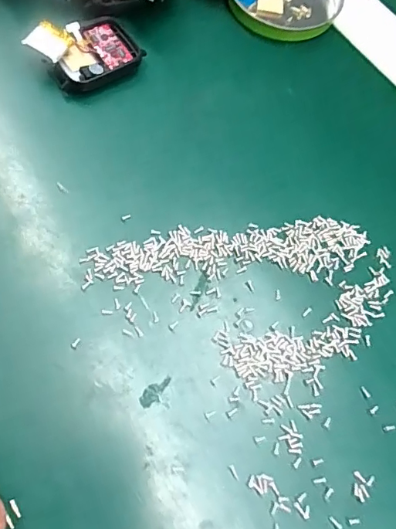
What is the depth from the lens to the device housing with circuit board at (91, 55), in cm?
25.2
